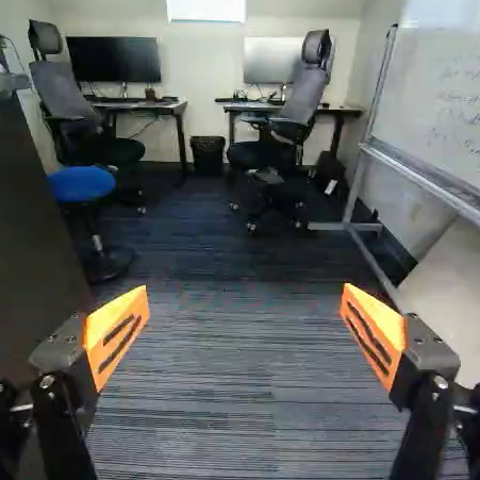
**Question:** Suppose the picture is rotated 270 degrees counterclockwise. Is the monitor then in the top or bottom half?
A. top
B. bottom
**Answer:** A. top

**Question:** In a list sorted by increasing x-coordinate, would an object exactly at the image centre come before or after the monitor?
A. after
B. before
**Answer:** A. after

